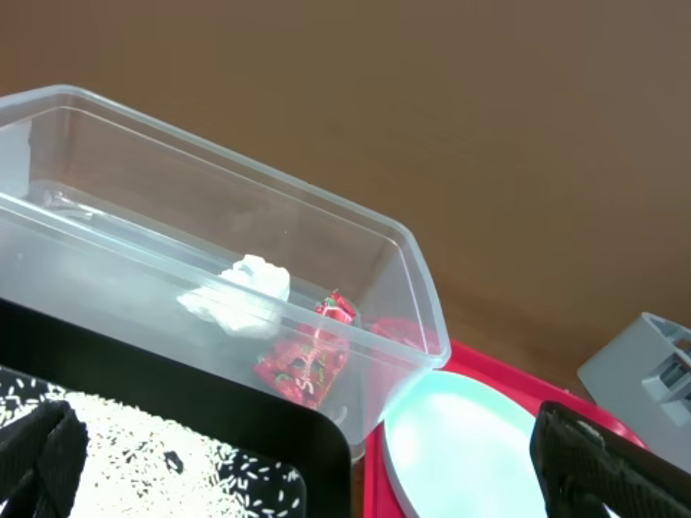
Input: Who is nearer to the camera, the spot at x=226, y=167 or the spot at x=403, y=331?
A: the spot at x=226, y=167
B: the spot at x=403, y=331
Output: B
Input: The spot at x=16, y=377 is how far from the camera?
A: 2097 millimeters
B: 1029 millimeters
C: 505 millimeters
D: 248 millimeters
Output: D
Input: The spot at x=467, y=36: less than 1000 millimeters from camera?
A: No
B: Yes
Output: B
Input: Between the spot at x=147, y=330 and the spot at x=17, y=441, which is further from where the shot was taken?
A: the spot at x=17, y=441
B: the spot at x=147, y=330
Output: B
Input: please estimate depth for the spot at x=308, y=281
A: 263 millimeters
B: 1283 millimeters
C: 757 millimeters
D: 446 millimeters
Output: D
Input: How far would I have to move to get from the spot at x=403, y=331 to the spot at x=147, y=330 in a straight line?
A: 91 millimeters
B: 165 millimeters
Output: B
Input: How distant is the spot at x=308, y=281 from the spot at x=17, y=441?
A: 134 millimeters
B: 376 millimeters
C: 224 millimeters
Output: B
